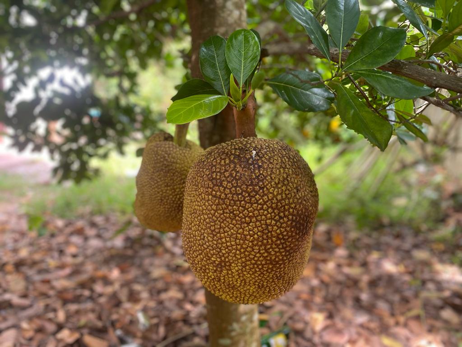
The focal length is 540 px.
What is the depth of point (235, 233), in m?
1.057
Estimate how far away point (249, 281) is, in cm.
109.3
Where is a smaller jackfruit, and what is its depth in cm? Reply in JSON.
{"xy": [163, 182], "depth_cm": 136.2}
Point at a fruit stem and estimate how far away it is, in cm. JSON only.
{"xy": [246, 119], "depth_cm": 114.0}
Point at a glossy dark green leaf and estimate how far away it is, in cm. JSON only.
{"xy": [394, 84], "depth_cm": 96.8}
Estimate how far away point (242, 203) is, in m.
1.052
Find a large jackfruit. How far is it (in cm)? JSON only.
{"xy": [248, 219], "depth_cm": 105.0}
